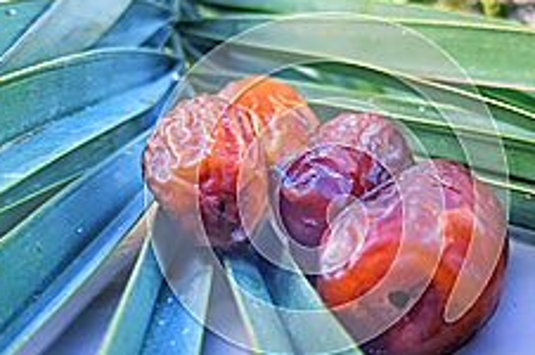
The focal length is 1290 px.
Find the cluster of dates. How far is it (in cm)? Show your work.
Pixel: (337, 214)
Edges: (166, 114), (498, 299)
Size in pixels = sqrt((498 - 166)^2 + (299 - 114)^2) = 380 px
True size ≈ 4.4 cm
Distance from the camera = focal length * true size / size in pixels = 1290 * 4.4 / 380 = 14.9 cm
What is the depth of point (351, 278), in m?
0.139
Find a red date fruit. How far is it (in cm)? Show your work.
Pixel: (417, 263)
Edges: (363, 344), (474, 178)
Size in pixels = sqrt((474 - 363)^2 + (344 - 178)^2) = 200 px
True size ≈ 2.2 cm
Distance from the camera = focal length * true size / size in pixels = 1290 * 2.2 / 200 = 14.2 cm
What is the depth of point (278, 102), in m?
0.163
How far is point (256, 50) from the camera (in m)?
0.189
